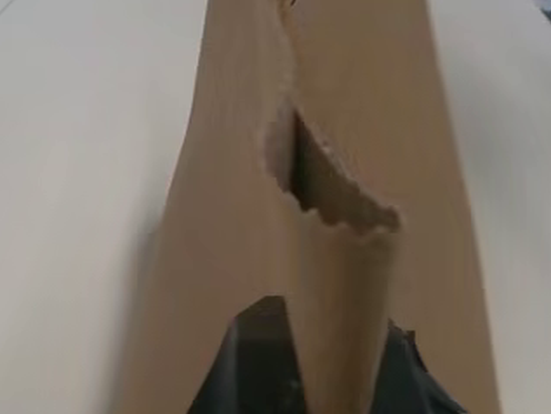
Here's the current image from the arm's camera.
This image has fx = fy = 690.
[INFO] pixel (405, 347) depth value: 70mm
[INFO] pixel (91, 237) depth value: 263mm
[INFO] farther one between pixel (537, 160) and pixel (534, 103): pixel (534, 103)
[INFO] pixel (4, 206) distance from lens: 276mm
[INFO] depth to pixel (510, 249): 281mm
